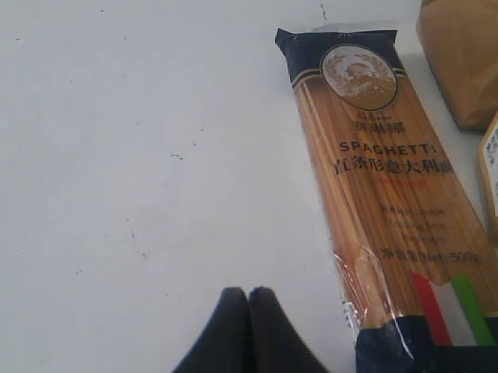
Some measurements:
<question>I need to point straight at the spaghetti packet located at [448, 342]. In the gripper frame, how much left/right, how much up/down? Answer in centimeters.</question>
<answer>To line the gripper up with the spaghetti packet located at [448, 342] in its own frame, it should move 6.9 cm to the right and 3.0 cm down.</answer>
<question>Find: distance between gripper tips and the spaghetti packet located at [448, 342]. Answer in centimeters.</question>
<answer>The distance separating the spaghetti packet located at [448, 342] from the fingertips is 8.1 cm.</answer>
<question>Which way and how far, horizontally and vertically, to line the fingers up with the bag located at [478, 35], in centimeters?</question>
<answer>Aiming the tool tip at the bag located at [478, 35] without moving forward requires 15.3 cm to the right and 6.4 cm up.</answer>
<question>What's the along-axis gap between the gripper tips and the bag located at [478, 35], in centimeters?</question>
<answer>Moving straight along its axis, the tool tip reaches the level of the bag located at [478, 35] after 22.2 cm.</answer>
